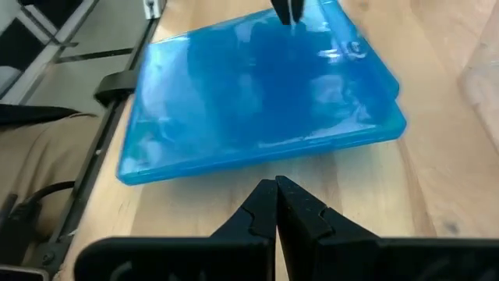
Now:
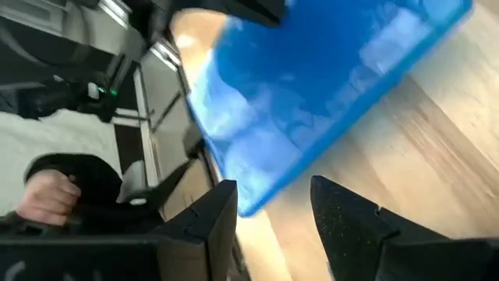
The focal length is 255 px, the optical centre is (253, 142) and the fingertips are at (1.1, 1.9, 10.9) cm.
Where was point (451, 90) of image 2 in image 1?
[353, 184]
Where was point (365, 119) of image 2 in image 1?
[284, 164]
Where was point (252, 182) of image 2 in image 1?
[155, 155]
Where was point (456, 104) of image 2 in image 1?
[351, 196]
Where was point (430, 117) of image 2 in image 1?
[330, 194]
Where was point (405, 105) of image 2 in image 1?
[319, 174]
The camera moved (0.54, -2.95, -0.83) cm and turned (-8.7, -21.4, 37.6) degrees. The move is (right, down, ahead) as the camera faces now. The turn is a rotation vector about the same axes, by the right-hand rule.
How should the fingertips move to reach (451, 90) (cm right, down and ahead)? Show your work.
Same point in image 1: (353, 184)
Lens distortion: small
Without the rotation = (353, 184) rotated by (8.7, 21.4, -37.6) degrees = (476, 28)
Parallax in y = 28 − 90 = -62 px
Pixels from centre = 28 − 142 = -114 px
Depth = (focal length × move down − pixels from centre × move ahead) ÷ parallax = (255 × (-2.95) − (-114) × (-0.83)) ÷ (-62) = (-752.25 − 94.62) ÷ (-62) = -846.87 ÷ (-62) = 13.7 cm
Right of the camera ≈ 10.8 cm
Down from the camera ≈ -2.8 cm
Offset = (right, down, depth) − fingertips = (10.8, -2.8, 13.7) − (1.1, 1.9, 10.9) = (9.7, -4.7, 2.8) cm
Between the fingers? no
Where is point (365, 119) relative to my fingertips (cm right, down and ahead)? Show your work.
Same point in image 1: (284, 164)
Lens distortion: small
Without the rotation = (284, 164) rotated by (8.7, 21.4, -37.6) degrees = (379, 68)
Parallax in y = 68 − 119 = -51 px
Pixels from centre = 68 − 142 = -74 px
Depth = (focal length × move down − pixels from centre × move ahead) ÷ parallax = (255 × (-2.95) − (-74) × (-0.83)) ÷ (-51) = (-752.25 − 61.42) ÷ (-51) = -813.67 ÷ (-51) = 16.0 cm
Right of the camera = (x − centre x) × depth ÷ focal length = (365 − 253) × 16.0 ÷ 255 = 7.0 cm
Down from the camera = (y − centre y) × depth ÷ focal length = (119 − 142) × 16.0 ÷ 255 = -1.4 cm
Offset = (right, down, depth) − fingertips = (7.0, -1.4, 16.0) − (1.1, 1.9, 10.9) = (5.9, -3.3, 5.1) cm
Between the fingers? no
